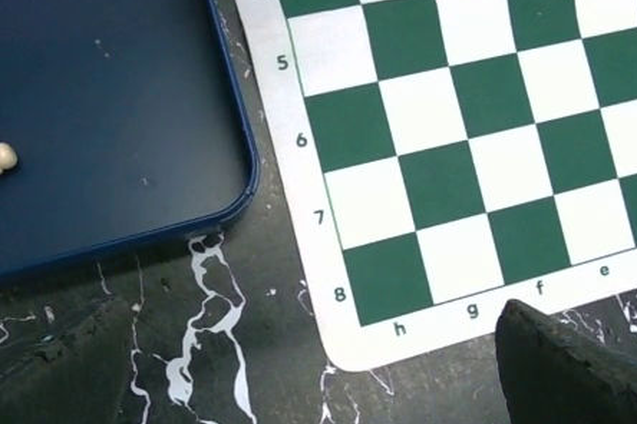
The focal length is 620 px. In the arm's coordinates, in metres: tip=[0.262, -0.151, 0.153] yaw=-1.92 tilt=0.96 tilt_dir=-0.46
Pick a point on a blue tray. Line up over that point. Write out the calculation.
Blue tray: pixel (56, 27)
Going straight down, the gripper lands at: (266, 299)
Offset right in the image ~ -0.096 m
Offset up in the image ~ 0.121 m
Image right, in the arm's axes = (cos(yaw), sin(yaw)) = (cos(-1.92), sin(-1.92)) = (-0.342, -0.940)
Image up, in the arm's axes = (-sin(yaw), cos(yaw)) = (0.940, -0.342)
Move = offset right * image right + offset up * image up = -0.096 * (-0.342, -0.940) + 0.121 * (0.940, -0.342) = (0.147, 0.049) m
New position = tip + move = (0.262, -0.151) + (0.147, 0.049) = (0.409, -0.102) m
Length of the move = sqrt(0.147**2 + 0.049**2) = 0.155 m
Already lined up (within 0.02 m)? 0.155 >= 0.02, so no
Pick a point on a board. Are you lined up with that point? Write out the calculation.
Board: pixel (576, 116)
Going straight down, the gripper lands at: (266, 299)
Offset right in the image ~ 0.155 m
Offset up in the image ~ 0.092 m
Image right, in the arm's axes = (cos(yaw), sin(yaw)) = (cos(-1.92), sin(-1.92)) = (-0.342, -0.940)
Image up, in the arm's axes = (-sin(yaw), cos(yaw)) = (0.940, -0.342)
Move = offset right * image right + offset up * image up = 0.155 * (-0.342, -0.940) + 0.092 * (0.940, -0.342) = (0.033, -0.177) m
New position = tip + move = (0.262, -0.151) + (0.033, -0.177) = (0.295, -0.328) m
Length of the move = sqrt(0.033**2 + (-0.177)**2) = 0.180 m
Lined up (within 0.02 m)? 0.180 >= 0.02, so no
